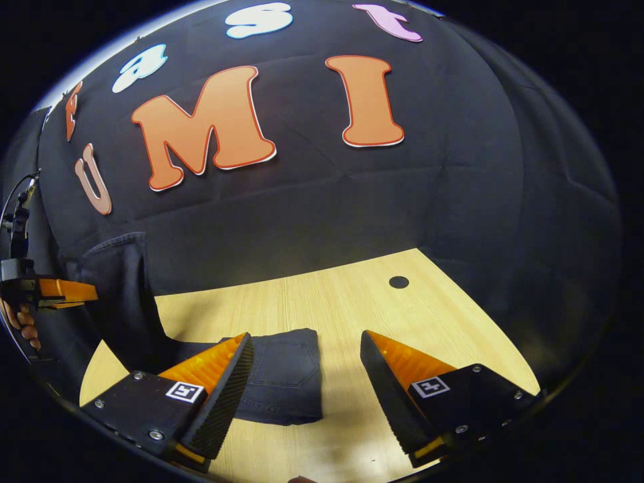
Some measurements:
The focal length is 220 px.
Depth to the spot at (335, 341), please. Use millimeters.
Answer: 409 millimeters.
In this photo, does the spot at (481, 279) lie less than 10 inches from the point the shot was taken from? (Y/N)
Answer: N.
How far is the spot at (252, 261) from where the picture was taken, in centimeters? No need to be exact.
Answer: 61 centimeters.
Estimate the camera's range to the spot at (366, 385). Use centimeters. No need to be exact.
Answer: 30 centimeters.
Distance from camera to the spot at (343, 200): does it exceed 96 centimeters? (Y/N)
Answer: N.
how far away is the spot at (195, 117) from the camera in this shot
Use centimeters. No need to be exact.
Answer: 35 centimeters.
